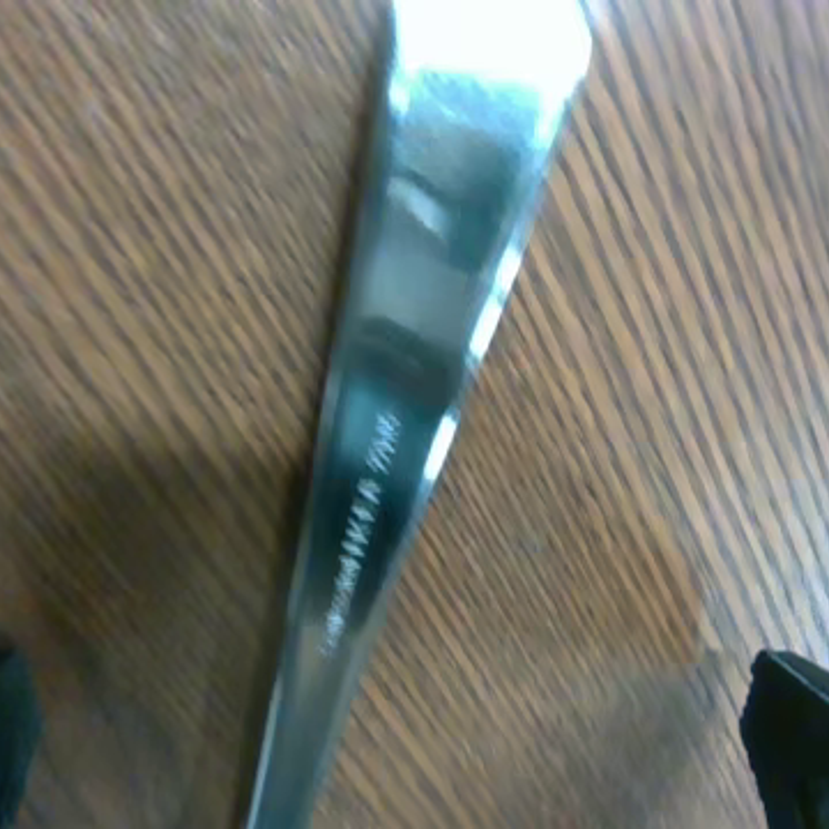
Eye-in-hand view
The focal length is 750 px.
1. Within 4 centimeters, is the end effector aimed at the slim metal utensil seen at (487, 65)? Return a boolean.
false
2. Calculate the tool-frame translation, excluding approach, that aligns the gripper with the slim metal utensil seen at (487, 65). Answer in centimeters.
right 1.1 centimeters, up 7.2 centimeters
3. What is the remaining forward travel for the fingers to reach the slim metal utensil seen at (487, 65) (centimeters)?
1.0 centimeters
